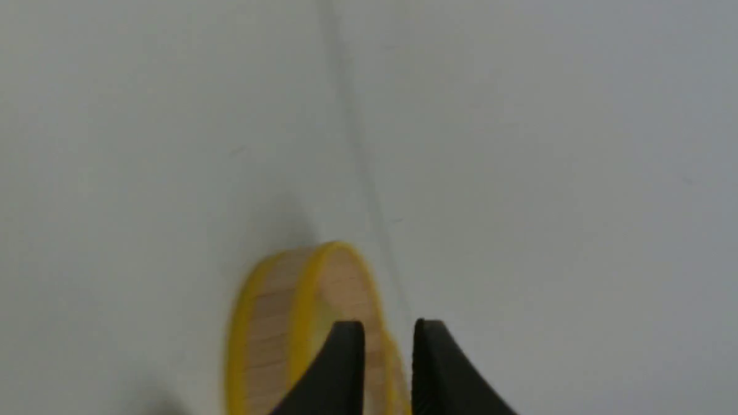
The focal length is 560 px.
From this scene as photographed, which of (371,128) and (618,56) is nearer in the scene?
(618,56)

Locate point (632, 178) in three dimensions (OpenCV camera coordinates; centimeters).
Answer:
(37.3, -4.1, 79.7)

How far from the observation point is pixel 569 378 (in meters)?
0.947

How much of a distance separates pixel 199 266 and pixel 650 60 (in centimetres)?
62.8

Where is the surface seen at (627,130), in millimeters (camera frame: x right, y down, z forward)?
(353, -106, 770)

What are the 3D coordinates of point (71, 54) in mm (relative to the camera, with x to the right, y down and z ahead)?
(-158, -81, 299)

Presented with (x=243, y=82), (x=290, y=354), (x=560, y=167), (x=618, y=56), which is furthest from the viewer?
(x=560, y=167)

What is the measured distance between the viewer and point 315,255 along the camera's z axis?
47.0cm

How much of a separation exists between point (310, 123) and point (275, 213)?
6.47 inches

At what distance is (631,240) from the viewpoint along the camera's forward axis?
2.736 feet

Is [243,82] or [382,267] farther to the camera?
[382,267]

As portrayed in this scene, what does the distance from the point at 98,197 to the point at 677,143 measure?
2.405 ft

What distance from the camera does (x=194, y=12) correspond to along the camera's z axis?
0.424 meters

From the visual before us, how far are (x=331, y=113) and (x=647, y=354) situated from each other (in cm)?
63.3

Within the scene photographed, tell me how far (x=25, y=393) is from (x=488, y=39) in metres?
0.664

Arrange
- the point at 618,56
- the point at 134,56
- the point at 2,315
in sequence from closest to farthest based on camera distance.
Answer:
the point at 2,315 < the point at 134,56 < the point at 618,56

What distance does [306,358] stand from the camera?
41.9 centimetres

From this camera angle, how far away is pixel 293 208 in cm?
57.7

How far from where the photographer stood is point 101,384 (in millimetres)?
299

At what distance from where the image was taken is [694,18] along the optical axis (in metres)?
0.696

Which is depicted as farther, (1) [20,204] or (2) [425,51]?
(2) [425,51]

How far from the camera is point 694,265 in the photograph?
83.2 cm

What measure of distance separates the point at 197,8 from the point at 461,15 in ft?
1.364
